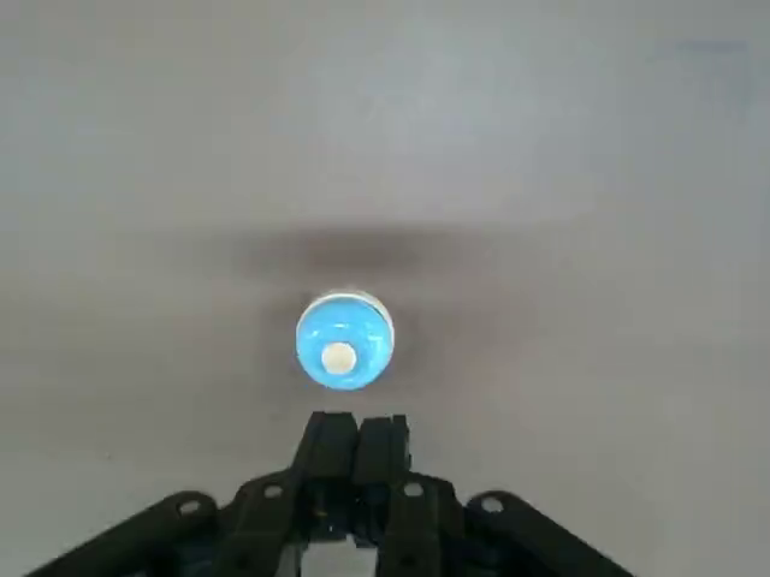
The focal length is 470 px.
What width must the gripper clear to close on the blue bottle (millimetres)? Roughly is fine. Probably around 61 millimetres.
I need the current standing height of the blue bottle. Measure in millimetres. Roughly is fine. I'd say 37 millimetres.
